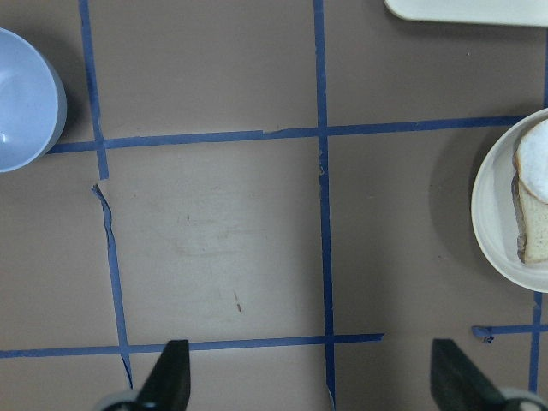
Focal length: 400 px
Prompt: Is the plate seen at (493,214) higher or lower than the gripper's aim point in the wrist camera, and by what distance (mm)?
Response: Up: 18 mm

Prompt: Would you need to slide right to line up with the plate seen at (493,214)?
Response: Yep

